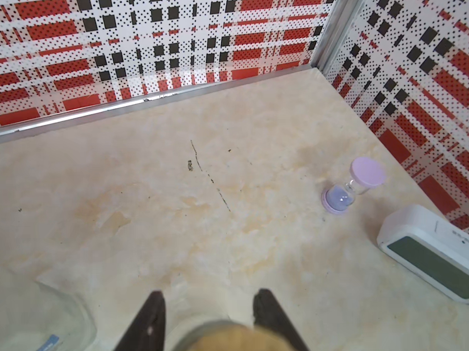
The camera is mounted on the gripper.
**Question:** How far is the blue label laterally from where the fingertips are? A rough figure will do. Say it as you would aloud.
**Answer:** one hundred twenty-five millimetres left

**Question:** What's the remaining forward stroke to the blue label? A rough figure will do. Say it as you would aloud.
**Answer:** sixty-three millimetres

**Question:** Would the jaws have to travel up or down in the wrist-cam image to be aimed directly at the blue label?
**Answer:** down

